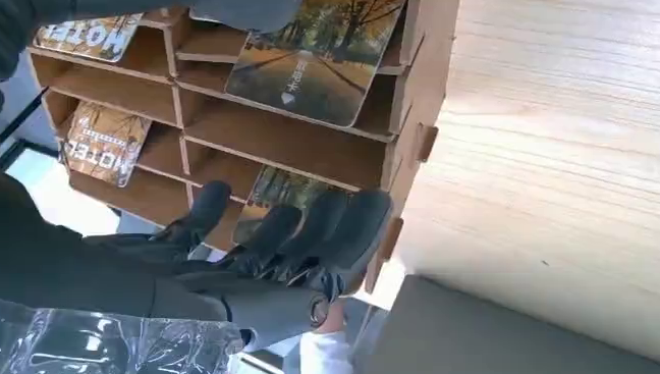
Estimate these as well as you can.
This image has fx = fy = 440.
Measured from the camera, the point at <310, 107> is 149 mm away.
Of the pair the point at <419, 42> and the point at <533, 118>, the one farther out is the point at <533, 118>.
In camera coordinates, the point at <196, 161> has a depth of 210 mm.
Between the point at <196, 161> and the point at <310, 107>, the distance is 86 mm.
